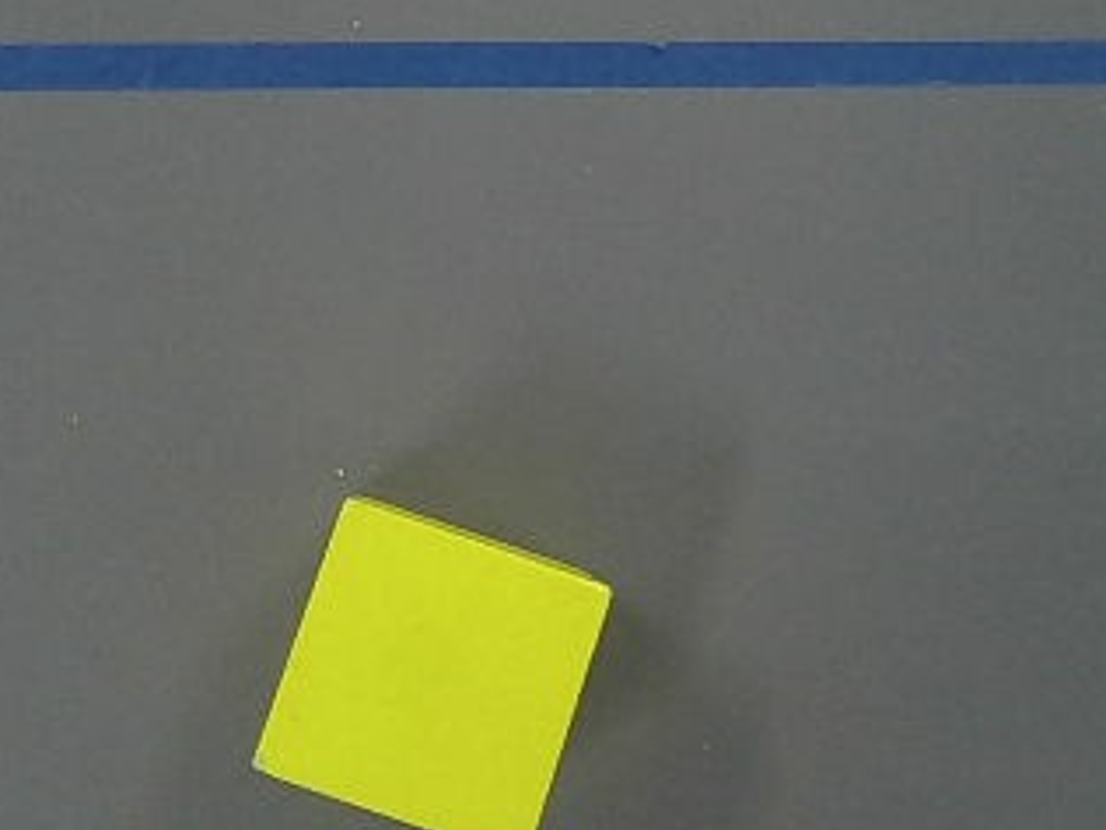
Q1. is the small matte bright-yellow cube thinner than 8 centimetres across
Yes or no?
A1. Yes.

